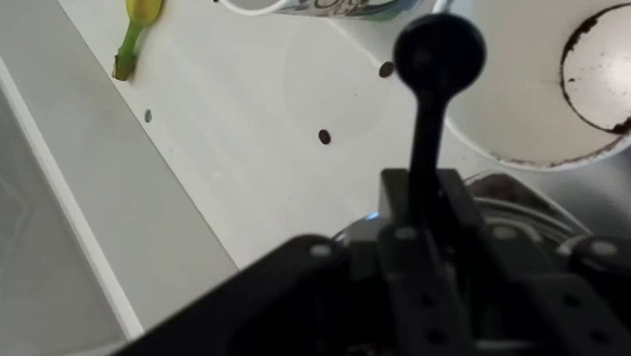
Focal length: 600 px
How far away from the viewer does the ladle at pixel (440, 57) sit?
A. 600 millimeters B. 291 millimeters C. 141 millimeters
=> C
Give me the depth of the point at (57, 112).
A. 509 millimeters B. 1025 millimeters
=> A
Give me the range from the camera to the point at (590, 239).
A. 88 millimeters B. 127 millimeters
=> B
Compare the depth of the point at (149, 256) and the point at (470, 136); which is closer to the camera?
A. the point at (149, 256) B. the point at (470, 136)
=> B
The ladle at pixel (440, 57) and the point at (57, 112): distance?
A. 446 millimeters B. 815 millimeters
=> A
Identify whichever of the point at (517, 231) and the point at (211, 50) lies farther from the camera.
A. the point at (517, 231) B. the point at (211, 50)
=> B
